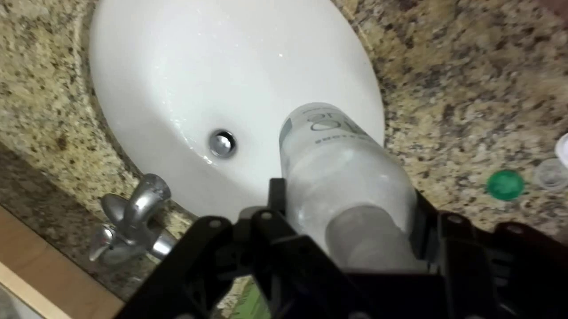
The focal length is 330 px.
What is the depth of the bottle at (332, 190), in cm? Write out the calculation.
Physical span: about 5.5 cm
Endpoints: (285, 195), (411, 183)
Span in pixels = sqrt((411 - 285)^2 + (195 - 183)^2) = 127 px
Distance from the camera = focal length * physical span / span in pixels = 330 * 5.5 / 127 = 14.3 cm
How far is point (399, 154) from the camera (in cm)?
36.5
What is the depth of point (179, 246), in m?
0.101
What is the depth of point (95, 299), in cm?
42.9
